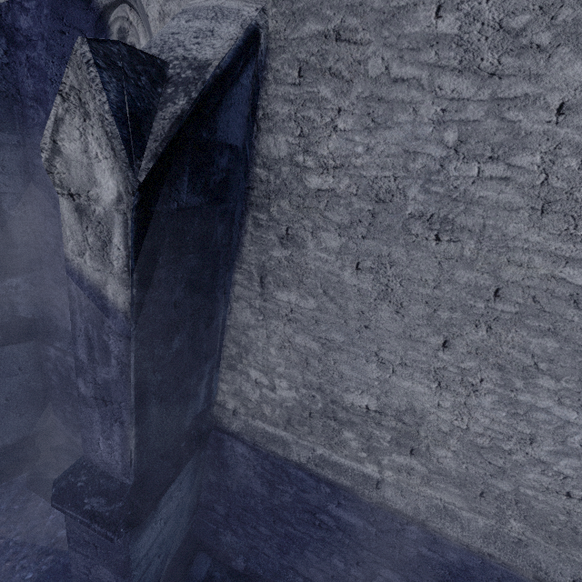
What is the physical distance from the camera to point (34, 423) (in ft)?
14.6

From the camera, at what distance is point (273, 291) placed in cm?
269

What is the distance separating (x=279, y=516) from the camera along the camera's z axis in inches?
132

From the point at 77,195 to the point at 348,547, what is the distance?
13.2 ft

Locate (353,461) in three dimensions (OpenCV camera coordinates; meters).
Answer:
(0.62, 1.71, 2.91)

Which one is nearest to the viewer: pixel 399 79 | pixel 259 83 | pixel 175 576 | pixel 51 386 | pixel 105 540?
pixel 399 79

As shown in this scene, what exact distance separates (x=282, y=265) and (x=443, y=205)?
1.32 meters

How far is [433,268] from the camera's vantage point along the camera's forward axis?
215cm

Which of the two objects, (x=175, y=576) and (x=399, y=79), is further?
(x=175, y=576)

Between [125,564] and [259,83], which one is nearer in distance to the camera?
[259,83]

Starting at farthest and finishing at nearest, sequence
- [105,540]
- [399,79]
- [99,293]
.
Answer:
[105,540] → [399,79] → [99,293]

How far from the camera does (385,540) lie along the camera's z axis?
9.45 feet

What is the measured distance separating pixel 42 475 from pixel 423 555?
535 centimetres

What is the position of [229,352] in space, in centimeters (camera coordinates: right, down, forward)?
(-65, 65, 309)

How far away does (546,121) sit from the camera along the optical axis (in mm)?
1707

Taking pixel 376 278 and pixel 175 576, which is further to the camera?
pixel 175 576

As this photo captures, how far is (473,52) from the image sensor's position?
68.1 inches

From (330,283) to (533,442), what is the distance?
2.00 metres

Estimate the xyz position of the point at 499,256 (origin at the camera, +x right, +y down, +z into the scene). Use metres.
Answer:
(1.42, -0.23, 1.99)

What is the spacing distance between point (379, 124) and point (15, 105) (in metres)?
3.76

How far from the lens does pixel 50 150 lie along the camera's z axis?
1.49m

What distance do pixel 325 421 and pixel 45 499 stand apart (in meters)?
4.50

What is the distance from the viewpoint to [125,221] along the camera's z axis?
1.53 metres
